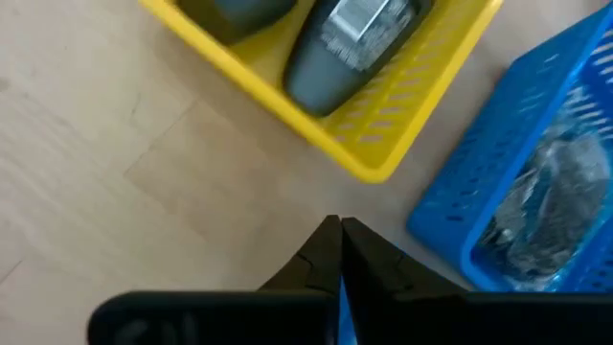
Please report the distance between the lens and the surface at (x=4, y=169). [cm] It's roughly 12 cm from the lens.
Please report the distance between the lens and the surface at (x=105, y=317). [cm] It's roughly 3 cm from the lens.
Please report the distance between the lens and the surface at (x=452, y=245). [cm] It's roughly 13 cm from the lens.
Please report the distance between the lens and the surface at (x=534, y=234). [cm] It's roughly 17 cm from the lens.
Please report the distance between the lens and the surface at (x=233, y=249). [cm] It's roughly 15 cm from the lens.
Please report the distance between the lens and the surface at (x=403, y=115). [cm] It's roughly 12 cm from the lens.
